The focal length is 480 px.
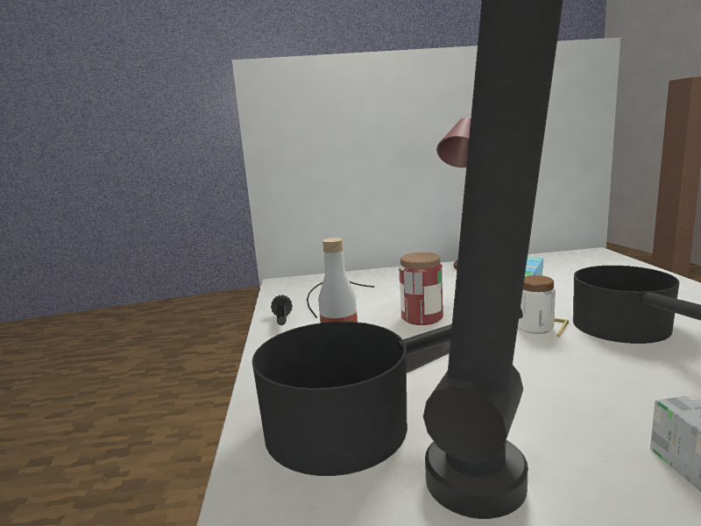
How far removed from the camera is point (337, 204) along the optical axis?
1.357 meters

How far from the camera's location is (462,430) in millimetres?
475

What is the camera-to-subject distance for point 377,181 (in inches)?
53.21

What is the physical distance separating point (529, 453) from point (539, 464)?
0.065 feet

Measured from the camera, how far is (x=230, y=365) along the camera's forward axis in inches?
107.95

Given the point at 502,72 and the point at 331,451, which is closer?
the point at 502,72

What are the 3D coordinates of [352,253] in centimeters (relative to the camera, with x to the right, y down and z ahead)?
(0.6, -2.7, 139.7)

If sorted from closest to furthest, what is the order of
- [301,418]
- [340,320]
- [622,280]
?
[301,418]
[340,320]
[622,280]

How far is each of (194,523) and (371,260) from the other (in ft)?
3.521

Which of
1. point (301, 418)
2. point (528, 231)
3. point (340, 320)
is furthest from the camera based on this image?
point (340, 320)

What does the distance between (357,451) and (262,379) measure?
0.139 metres

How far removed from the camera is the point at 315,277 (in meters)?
1.370

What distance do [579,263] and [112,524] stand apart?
1712 millimetres

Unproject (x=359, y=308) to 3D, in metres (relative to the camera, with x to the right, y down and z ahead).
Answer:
(0.021, 0.103, 1.104)

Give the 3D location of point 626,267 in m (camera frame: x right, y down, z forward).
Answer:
(0.550, 0.010, 0.959)

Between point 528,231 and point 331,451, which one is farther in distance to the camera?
point 331,451

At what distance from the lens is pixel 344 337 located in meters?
0.727

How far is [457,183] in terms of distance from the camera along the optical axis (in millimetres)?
1376

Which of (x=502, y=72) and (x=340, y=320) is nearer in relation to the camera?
(x=502, y=72)

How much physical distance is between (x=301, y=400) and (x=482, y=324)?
22.2 cm

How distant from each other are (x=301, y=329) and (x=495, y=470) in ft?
1.083

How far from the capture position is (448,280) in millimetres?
1254

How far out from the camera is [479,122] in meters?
0.410
